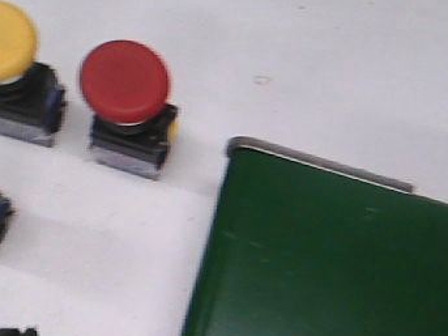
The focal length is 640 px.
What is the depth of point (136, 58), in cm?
27.2
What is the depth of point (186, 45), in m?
0.361
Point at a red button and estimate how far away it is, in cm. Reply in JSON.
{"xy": [126, 84], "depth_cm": 26.8}
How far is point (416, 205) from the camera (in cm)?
27.2
